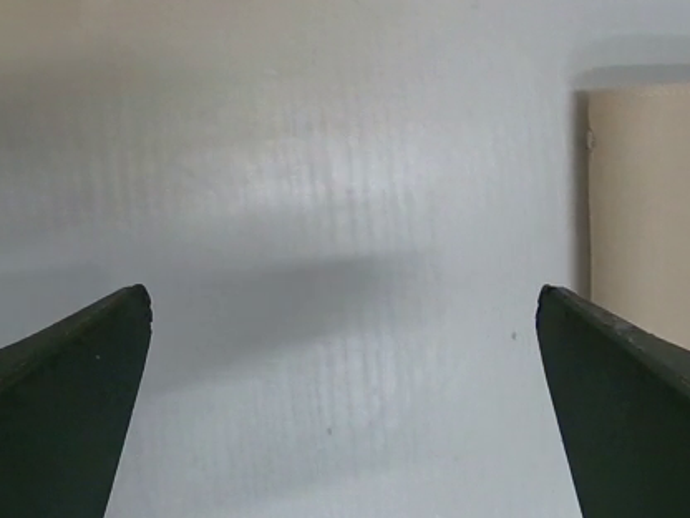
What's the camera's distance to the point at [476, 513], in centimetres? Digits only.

22.0

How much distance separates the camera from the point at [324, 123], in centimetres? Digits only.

18.7

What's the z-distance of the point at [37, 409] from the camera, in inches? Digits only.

3.9

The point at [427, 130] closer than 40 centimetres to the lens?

Yes.

